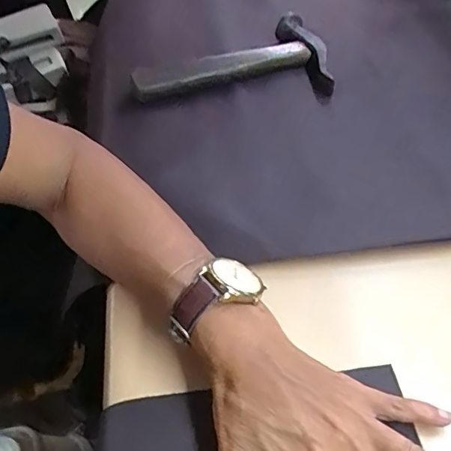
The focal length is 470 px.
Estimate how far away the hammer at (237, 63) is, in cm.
46.5
